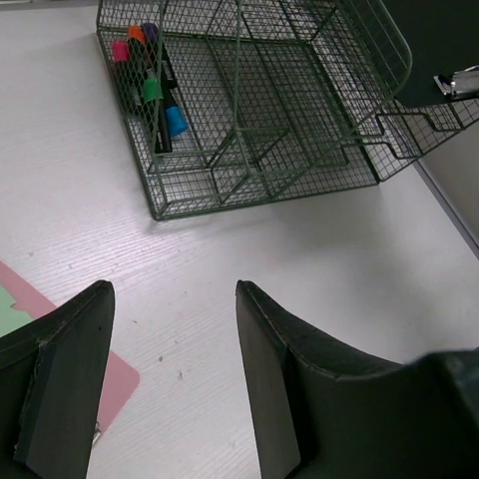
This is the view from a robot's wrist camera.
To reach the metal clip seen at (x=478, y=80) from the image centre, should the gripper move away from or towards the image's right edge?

towards

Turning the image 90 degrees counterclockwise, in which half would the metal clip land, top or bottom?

top

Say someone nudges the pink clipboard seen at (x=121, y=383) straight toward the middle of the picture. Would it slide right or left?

right

